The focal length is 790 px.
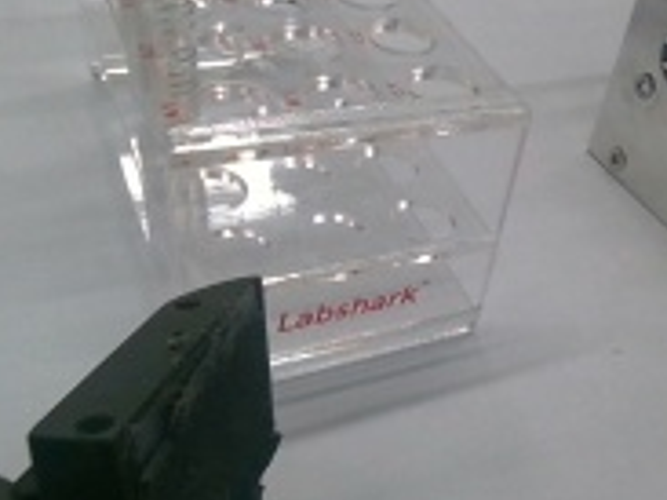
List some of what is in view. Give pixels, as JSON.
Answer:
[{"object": "clear plastic rack", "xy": [304, 114]}]

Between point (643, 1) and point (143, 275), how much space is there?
17.9cm

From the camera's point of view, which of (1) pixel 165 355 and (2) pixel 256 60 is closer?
(1) pixel 165 355

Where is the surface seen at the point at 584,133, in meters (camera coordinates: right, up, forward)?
(0.100, 0.047, 0.308)

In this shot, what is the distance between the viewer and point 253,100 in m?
0.174

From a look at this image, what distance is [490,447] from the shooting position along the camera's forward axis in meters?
0.193

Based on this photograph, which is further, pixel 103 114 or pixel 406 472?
pixel 103 114

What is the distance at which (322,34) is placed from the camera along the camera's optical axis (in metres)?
0.199

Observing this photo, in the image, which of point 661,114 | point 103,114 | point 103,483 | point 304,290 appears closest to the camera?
point 103,483

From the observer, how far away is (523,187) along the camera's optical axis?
0.277 meters

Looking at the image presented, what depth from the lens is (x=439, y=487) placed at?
0.600 ft

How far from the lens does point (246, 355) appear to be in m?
0.089

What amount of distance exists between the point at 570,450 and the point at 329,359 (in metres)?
0.066

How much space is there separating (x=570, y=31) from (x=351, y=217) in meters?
0.240

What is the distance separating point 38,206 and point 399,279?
117mm

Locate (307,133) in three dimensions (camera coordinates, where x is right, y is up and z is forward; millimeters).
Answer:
(-4, 23, 164)

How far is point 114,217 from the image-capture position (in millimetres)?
250

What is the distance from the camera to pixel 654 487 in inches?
7.26
